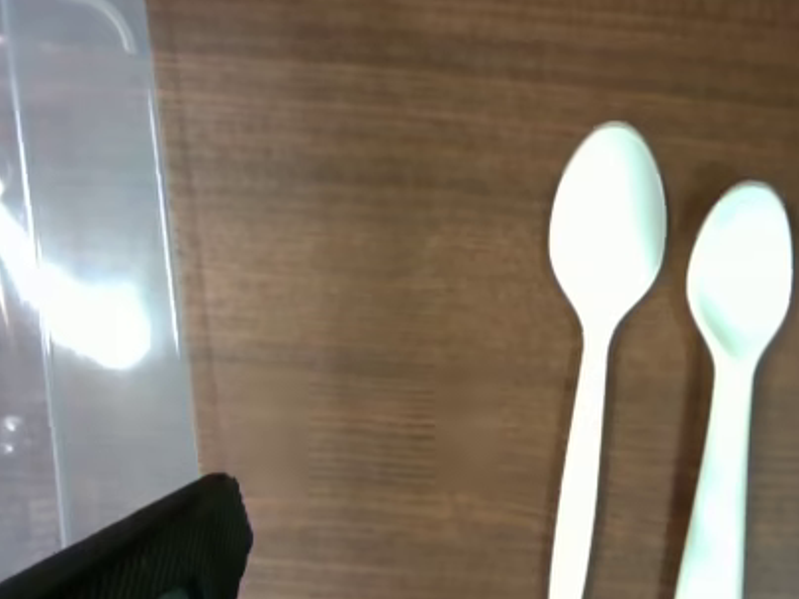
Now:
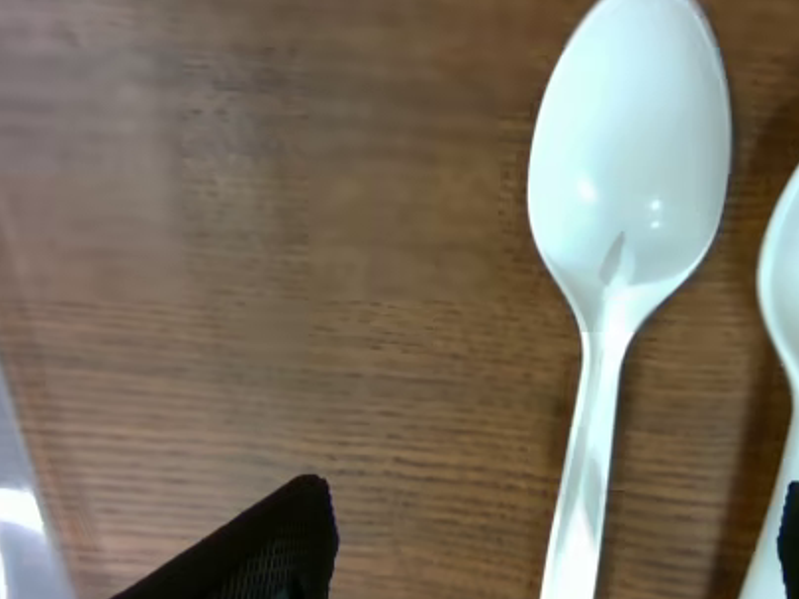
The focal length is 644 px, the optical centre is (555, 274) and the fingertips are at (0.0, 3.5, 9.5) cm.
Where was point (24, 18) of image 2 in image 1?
[243, 141]
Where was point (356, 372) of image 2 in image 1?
[433, 364]
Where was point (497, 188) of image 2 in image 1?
[528, 241]
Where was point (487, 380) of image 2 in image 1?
[519, 367]
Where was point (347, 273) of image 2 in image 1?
[433, 296]
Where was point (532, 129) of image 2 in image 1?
[550, 207]
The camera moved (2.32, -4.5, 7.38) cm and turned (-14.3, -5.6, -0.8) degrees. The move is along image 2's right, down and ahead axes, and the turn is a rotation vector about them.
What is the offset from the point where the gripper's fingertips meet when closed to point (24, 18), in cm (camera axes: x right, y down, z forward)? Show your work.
In image 1: (243, 141)
Lens distortion: small
With the camera's turn undone = (243, 141) rotated by (14.3, 5.6, 0.8) degrees = (298, -34)
Disparity in x = 298 - 24 = 274 px
Pixels from centre = 298 - 555 = -257 px
Depth = (focal length * move right - pixels from centre * move ahead) / disparity = (644 * 2.32 - (-257) * 7.38) / 274 = (1494.08 - (-1896.66)) / 274 = 3390.74 / 274 = 12.4 cm
Right of the camera ~ -10.4 cm
Down from the camera ~ -5.0 cm
Offset = (right, down, depth) - fingertips = (-10.4, -5.0, 12.4) - (0.0, 3.5, 9.5) = (-10.4, -8.5, 2.9) cm
Between the fingers? no
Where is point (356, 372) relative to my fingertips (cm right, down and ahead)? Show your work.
In image 1: (433, 364)
Lens distortion: small
With the camera's turn undone = (433, 364) rotated by (14.3, 5.6, 0.8) degrees = (498, 201)
Disparity in y = 201 - 372 = -171 px
Pixels from centre = 201 - 274 = -73 px
Depth = (focal length * move down - pixels from centre * move ahead) / disparity = (644 * (-4.5) - (-73) * 7.38) / (-171) = (-2898 - (-538.74)) / (-171) = -2359.26 / (-171) = 13.8 cm
Right of the camera = (x - centre x) * depth / focal length = (356 - 555) * 13.8 / 644 = -4.3 cm
Down from the camera = (y - centre y) * depth / focal length = (372 - 274) * 13.8 / 644 = 2.1 cm
Offset = (right, down, depth) - fingertips = (-4.3, 2.1, 13.8) - (0.0, 3.5, 9.5) = (-4.3, -1.4, 4.3) cm
Between the fingers? no
